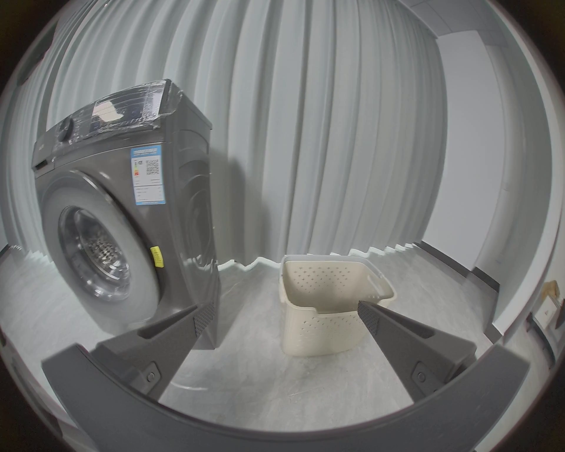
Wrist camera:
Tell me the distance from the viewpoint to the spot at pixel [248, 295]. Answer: about 31.8 inches
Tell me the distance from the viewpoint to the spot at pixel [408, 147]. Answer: about 36.8 inches
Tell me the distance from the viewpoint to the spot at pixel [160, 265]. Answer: about 11.6 inches
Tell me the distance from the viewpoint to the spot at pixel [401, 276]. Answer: about 40.1 inches
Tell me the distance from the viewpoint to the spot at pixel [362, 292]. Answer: about 23.5 inches
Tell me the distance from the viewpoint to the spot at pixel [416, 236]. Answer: about 55.5 inches
